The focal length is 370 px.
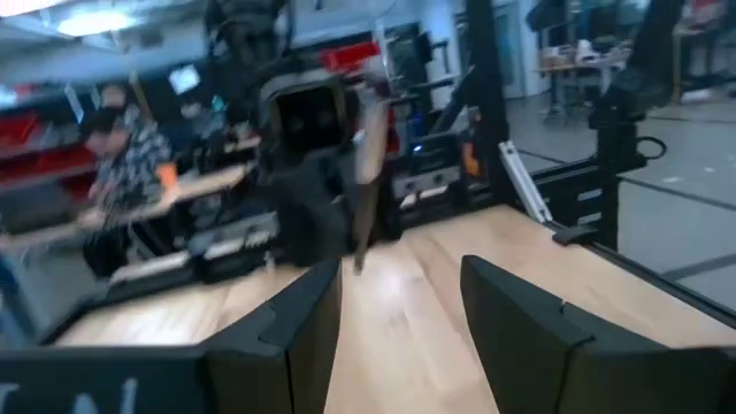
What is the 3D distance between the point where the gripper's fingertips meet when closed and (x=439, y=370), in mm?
252

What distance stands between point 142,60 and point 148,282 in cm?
421.8

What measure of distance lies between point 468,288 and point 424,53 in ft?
13.338

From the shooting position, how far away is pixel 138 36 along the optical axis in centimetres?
387.1

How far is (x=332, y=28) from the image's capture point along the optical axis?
3.892 m

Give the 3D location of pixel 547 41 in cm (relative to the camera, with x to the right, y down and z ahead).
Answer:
(196.2, -186.9, 409.7)

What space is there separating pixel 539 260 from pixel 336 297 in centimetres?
42.5

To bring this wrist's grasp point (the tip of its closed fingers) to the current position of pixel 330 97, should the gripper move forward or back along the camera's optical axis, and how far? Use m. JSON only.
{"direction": "forward", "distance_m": 0.129}

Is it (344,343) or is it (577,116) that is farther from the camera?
(577,116)

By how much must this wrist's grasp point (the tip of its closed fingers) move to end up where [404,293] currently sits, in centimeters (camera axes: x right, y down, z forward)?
(3.0, 8.2, 34.4)

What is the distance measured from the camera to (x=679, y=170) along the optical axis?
2784 millimetres

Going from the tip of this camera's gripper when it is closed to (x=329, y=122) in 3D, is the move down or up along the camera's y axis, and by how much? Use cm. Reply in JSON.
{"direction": "up", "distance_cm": 7.7}

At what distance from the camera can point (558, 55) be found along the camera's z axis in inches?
159.66

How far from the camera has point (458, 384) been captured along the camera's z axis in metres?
0.307

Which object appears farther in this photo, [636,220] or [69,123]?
[69,123]

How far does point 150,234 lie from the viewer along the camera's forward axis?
6.166ft

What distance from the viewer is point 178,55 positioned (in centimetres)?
396.4

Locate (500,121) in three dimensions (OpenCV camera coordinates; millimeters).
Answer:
(214, -147, 614)

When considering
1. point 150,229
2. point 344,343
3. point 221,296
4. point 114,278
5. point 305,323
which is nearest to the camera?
point 305,323

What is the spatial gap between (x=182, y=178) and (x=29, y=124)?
2.672 m

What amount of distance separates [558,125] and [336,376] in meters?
4.382

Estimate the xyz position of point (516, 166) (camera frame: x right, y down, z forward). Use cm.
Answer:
(23.7, -7.2, 60.3)

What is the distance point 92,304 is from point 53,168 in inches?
162.63

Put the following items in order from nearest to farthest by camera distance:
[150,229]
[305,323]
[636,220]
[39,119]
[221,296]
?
[305,323] < [221,296] < [150,229] < [636,220] < [39,119]

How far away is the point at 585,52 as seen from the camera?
380.9 centimetres

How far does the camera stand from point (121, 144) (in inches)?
90.55

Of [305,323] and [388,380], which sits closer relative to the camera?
[305,323]
